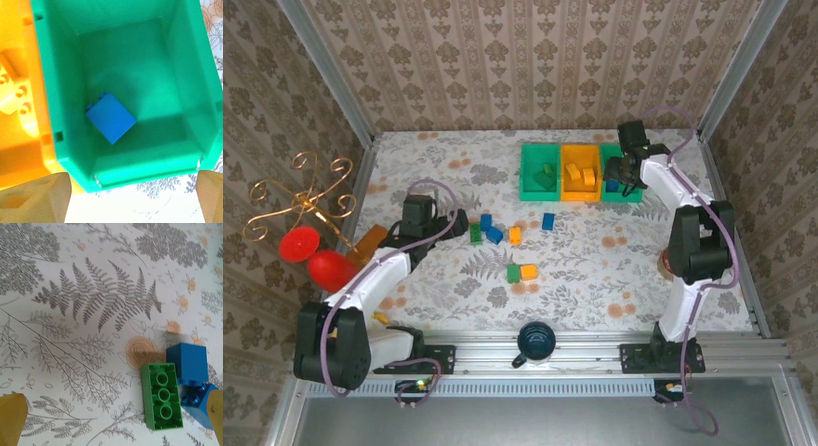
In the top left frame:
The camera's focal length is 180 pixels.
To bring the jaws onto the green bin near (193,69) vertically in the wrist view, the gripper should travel 0.041 m up.
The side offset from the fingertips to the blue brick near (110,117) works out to 0.020 m to the left.
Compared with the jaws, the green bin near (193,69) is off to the right.
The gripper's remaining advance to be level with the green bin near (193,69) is 0.072 m.
